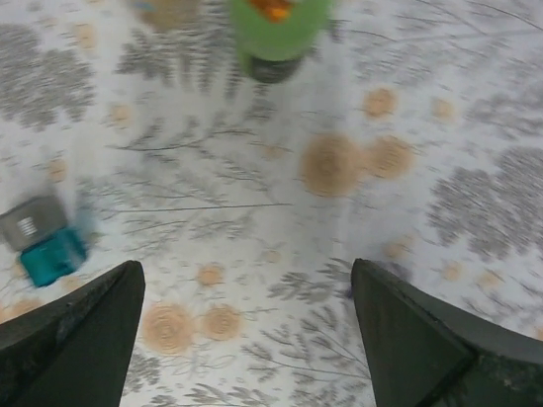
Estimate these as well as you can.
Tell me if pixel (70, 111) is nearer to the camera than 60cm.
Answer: Yes.
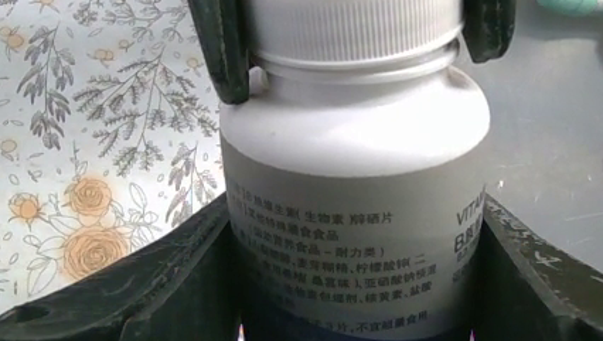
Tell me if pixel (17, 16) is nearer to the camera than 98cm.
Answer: Yes.
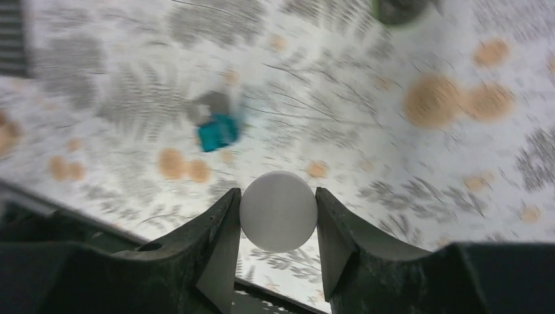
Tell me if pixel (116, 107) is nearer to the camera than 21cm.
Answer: No.
